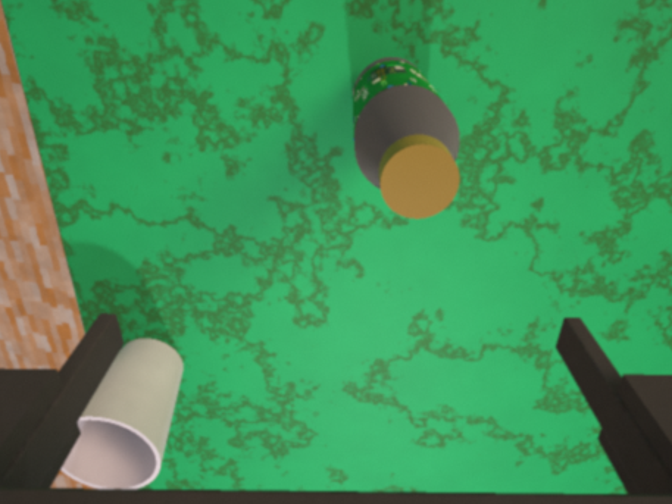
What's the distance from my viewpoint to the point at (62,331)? 140.3 cm
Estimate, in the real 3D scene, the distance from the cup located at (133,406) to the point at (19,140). 103.9 cm
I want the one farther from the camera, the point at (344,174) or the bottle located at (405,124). The point at (344,174)
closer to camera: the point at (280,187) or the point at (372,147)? The point at (372,147)
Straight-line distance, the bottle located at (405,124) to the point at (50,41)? 24.8 cm
